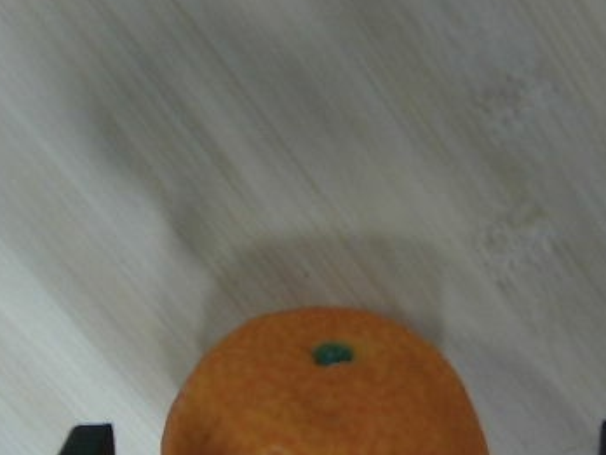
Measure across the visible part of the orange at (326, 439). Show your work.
True size ≈ 6.3 cm
Edge pixels: (164, 439), (483, 439)
Size in the image = 483 - 164 = 319 px
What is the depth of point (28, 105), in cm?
17.9
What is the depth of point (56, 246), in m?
0.19
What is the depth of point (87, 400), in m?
0.20
